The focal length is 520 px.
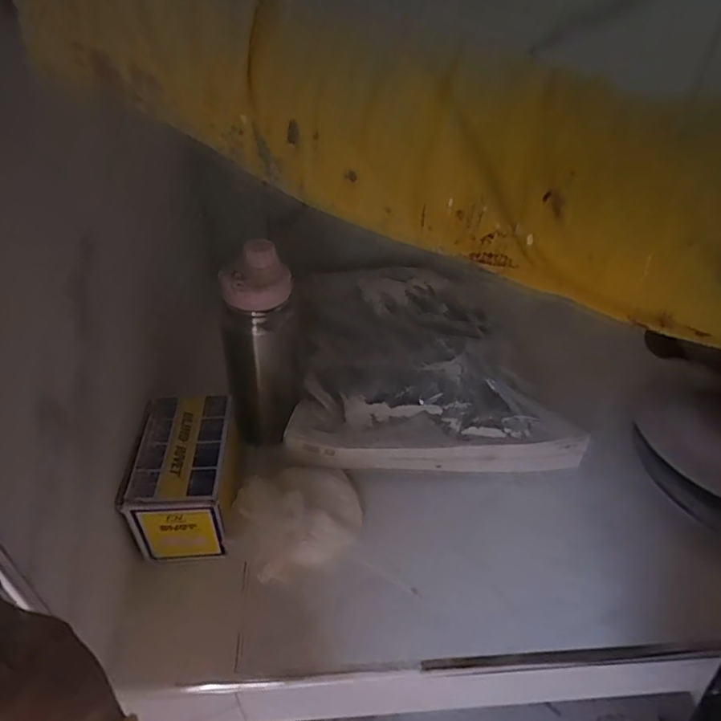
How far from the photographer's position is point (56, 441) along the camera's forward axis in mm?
353

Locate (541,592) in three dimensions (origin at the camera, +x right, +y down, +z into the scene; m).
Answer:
(0.181, 0.231, 0.523)

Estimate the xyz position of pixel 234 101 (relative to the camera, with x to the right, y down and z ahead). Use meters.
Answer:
(-0.052, -0.107, 0.216)

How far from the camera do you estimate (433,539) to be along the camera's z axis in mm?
552

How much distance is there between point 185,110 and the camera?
0.23 meters

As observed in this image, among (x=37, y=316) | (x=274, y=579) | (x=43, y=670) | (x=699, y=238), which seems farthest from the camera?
(x=274, y=579)

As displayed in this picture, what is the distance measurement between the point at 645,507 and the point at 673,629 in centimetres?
12.9

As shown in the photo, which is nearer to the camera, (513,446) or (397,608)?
(397,608)

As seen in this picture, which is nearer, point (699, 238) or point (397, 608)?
point (699, 238)

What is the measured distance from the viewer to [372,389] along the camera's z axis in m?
0.61

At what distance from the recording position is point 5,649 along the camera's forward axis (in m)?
0.23

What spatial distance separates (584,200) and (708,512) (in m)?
0.53

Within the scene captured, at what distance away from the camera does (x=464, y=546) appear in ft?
1.81

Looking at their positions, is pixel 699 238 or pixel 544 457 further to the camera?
pixel 544 457

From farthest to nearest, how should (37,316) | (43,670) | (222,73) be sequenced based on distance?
(37,316)
(43,670)
(222,73)

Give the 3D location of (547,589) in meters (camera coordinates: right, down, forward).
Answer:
(0.187, 0.230, 0.525)

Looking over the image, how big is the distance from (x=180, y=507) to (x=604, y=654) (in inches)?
15.96

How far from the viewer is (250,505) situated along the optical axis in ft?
1.61

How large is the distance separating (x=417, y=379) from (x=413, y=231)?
384 millimetres

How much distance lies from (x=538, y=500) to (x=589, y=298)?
0.43m

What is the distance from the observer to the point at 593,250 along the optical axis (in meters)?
0.20

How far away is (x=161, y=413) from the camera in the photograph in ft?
1.77

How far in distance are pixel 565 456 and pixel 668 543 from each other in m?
0.13
